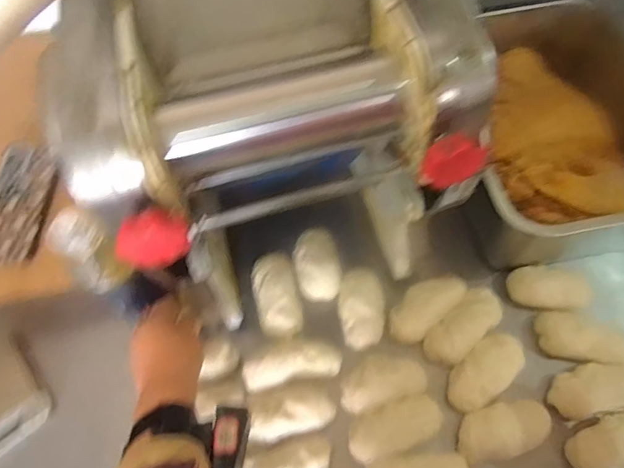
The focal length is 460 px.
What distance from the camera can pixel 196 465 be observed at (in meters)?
0.375

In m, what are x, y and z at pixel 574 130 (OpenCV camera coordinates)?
(0.345, -0.135, 0.590)

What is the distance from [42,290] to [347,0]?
0.487 metres

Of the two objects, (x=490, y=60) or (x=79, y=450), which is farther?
(x=79, y=450)

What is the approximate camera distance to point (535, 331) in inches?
22.07

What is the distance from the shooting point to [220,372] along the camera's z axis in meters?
0.538

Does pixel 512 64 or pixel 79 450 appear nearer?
pixel 79 450

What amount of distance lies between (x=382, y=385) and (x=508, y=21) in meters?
0.529

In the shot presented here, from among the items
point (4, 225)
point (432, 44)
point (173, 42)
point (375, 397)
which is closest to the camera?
point (432, 44)

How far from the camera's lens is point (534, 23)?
0.640 metres

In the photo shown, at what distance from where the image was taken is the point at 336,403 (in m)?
0.522

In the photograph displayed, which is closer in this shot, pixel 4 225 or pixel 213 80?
pixel 213 80

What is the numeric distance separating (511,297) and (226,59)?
1.419 feet

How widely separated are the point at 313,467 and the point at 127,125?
15.23 inches

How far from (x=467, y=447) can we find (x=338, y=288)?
0.226 meters

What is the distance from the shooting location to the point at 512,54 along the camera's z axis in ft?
2.161

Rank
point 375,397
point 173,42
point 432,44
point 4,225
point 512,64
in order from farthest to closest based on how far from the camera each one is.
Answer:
point 512,64
point 4,225
point 375,397
point 173,42
point 432,44

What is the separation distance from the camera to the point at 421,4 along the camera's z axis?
31.5 cm

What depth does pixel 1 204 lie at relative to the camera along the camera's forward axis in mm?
585

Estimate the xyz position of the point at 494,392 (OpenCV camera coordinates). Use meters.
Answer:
(0.201, 0.175, 0.502)

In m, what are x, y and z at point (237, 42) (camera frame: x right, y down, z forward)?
(-0.061, -0.158, 0.381)

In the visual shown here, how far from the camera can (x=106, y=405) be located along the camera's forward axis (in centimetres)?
61.9

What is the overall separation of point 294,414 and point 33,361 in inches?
13.37
